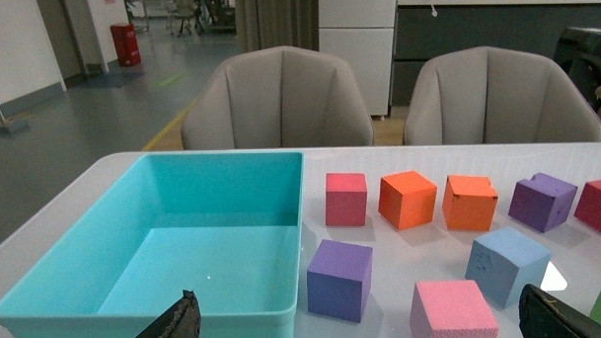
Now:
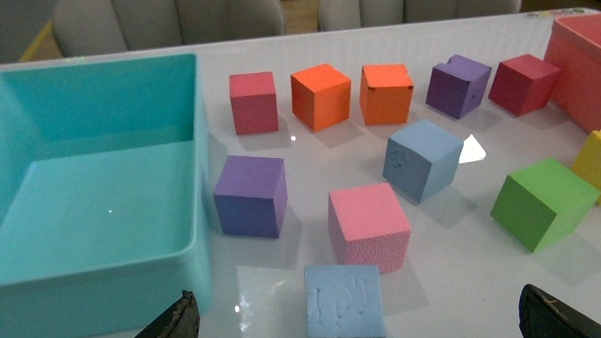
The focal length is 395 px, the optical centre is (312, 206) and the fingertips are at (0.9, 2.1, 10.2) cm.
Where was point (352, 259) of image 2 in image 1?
out of view
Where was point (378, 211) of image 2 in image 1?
[465, 306]
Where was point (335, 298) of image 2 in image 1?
out of view
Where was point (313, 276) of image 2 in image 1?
out of view
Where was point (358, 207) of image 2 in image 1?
[445, 298]
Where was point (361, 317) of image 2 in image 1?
out of view
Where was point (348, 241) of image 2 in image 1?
[434, 330]
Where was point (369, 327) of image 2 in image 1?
out of view
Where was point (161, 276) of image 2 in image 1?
[248, 334]
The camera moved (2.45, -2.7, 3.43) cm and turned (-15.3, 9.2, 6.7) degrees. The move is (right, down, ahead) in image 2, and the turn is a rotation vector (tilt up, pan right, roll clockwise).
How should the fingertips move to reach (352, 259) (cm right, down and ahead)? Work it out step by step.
Same point in image 1: out of view, so can't triangulate
Depth by eye ≈ 35.2 cm
Right of the camera = (x - centre x) × depth / focal length = (352 - 312) × 35.2 / 395 = 3.6 cm
Down from the camera = (y - centre y) × depth / focal length = (259 - 206) × 35.2 / 395 = 4.7 cm
Offset = (right, down, depth) - fingertips = (3.6, 4.7, 35.2) - (0.9, 2.1, 10.2) = (2.7, 2.6, 25.0) cm
Between the fingers? no
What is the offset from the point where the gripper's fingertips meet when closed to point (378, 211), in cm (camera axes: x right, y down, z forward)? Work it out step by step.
Same point in image 1: (465, 306)
Lens distortion: small
Without the rotation = (465, 306) rotated by (15.3, -9.2, -6.7) degrees = (397, 183)
Parallax in y = 183 - 211 = -28 px
Pixels from centre = 183 - 206 = -23 px
Depth = (focal length × move down - pixels from centre × move ahead) / parallax = (395 × (-2.7) - (-23) × 3.43) / (-28) = (-1066.5 - (-78.89)) / (-28) = -987.61 / (-28) = 35.3 cm
Right of the camera = (x - centre x) × depth / focal length = (378 - 312) × 35.3 / 395 = 5.9 cm
Down from the camera = (y - centre y) × depth / focal length = (211 - 206) × 35.3 / 395 = 0.4 cm
Offset = (right, down, depth) - fingertips = (5.9, 0.4, 35.3) - (0.9, 2.1, 10.2) = (5.0, -1.7, 25.1) cm
Between the fingers? no
